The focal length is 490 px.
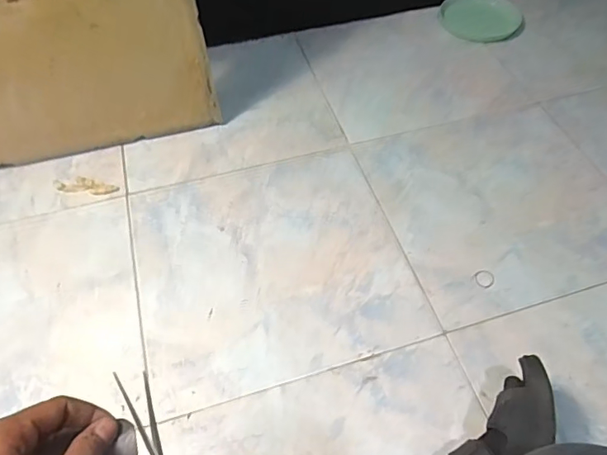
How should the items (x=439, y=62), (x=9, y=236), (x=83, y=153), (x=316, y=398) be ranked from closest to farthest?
(x=316, y=398) < (x=9, y=236) < (x=83, y=153) < (x=439, y=62)

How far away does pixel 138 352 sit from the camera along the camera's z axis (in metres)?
0.666

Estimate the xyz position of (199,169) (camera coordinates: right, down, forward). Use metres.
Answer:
(-0.180, -0.100, 0.866)

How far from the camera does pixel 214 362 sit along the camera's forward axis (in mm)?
655

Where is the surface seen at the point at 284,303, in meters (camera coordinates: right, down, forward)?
(-0.027, 0.109, 0.702)

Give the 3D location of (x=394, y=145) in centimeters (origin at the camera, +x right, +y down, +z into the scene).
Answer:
(16.3, -14.6, 87.8)

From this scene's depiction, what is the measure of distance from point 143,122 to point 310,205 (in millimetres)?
341

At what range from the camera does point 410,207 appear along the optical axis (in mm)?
794

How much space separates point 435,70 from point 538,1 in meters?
0.347

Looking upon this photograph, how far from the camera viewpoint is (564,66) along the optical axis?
3.267ft

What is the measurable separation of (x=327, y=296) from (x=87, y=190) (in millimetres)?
443

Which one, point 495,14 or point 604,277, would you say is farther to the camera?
point 495,14

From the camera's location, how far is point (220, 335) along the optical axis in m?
0.680

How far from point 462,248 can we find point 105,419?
55.5 cm

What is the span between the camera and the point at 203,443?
0.584 metres

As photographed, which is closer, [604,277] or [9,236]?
[604,277]

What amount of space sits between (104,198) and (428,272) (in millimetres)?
537

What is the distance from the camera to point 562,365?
62.2 cm

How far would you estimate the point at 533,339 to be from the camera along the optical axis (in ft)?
2.099

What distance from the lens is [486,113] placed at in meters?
0.929

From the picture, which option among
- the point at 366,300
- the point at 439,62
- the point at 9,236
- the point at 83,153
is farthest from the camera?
the point at 439,62

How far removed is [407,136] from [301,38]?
0.374m

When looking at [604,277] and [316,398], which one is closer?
[316,398]
